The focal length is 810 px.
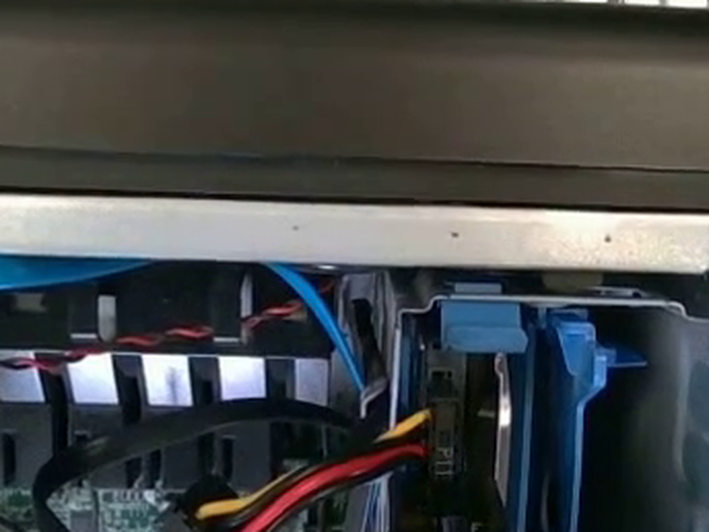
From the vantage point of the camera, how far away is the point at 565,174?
144 millimetres

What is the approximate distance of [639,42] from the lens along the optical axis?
0.142 m

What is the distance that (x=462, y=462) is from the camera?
0.553ft

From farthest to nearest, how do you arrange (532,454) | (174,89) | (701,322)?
(532,454) > (701,322) > (174,89)

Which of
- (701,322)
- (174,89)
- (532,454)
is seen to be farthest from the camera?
(532,454)

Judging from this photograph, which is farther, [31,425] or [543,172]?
[31,425]

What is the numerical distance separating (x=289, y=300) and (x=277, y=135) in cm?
7.9

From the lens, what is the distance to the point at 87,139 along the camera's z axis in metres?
0.141

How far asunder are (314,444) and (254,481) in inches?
0.79

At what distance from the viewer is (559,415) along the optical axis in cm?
20.0

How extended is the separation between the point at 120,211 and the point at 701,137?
10.4 centimetres

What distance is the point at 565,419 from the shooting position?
19.7cm

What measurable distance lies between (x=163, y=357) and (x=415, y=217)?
0.103 metres

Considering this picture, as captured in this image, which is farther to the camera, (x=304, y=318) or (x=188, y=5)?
(x=304, y=318)

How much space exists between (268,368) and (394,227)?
0.090 metres

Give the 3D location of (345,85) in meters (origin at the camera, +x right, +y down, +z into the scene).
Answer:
(-0.001, -0.031, 0.140)

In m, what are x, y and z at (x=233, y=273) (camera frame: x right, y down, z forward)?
(-0.031, 0.002, 0.210)

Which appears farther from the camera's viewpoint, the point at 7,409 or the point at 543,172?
the point at 7,409

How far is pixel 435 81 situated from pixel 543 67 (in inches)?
0.75

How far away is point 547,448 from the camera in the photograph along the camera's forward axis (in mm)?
206

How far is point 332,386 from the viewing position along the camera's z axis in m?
0.224

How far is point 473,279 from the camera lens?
0.549 ft

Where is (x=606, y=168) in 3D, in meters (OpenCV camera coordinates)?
(0.045, -0.017, 0.144)
